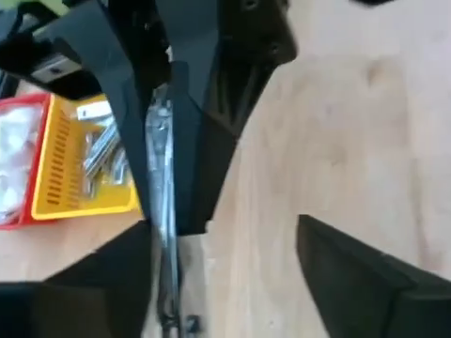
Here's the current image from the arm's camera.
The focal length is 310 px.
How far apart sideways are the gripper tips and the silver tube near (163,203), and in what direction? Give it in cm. left: 2.1 cm
